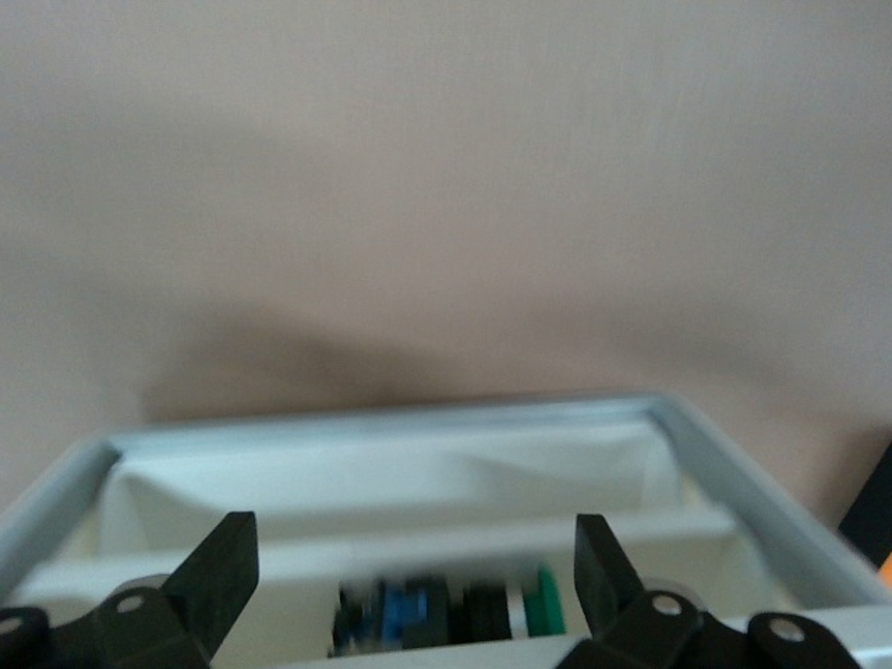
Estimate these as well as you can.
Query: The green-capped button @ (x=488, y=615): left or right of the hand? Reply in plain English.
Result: Right!
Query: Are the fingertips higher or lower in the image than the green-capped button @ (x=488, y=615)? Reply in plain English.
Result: In the image, the fingertips appear higher than the green-capped button @ (x=488, y=615).
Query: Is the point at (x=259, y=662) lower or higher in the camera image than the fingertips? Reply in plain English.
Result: In the camera image, the point at (x=259, y=662) appears lower than the fingertips.
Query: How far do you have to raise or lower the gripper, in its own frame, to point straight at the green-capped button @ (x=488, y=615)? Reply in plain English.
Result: The gripper should go 3.1 centimeters down.
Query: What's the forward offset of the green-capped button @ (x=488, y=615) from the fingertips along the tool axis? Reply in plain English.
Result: The green-capped button @ (x=488, y=615): 1.2 centimeters.
